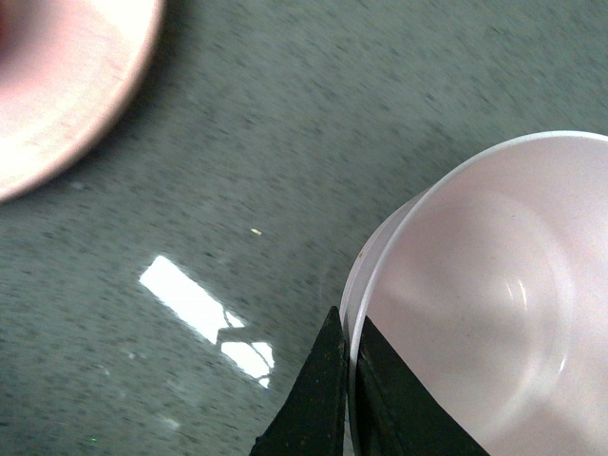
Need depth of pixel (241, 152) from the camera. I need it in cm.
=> about 18.9 centimeters
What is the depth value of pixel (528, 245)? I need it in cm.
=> about 14.7 centimeters
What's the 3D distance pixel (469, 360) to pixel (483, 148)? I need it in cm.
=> about 10.5 centimeters
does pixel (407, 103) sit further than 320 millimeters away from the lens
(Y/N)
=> N
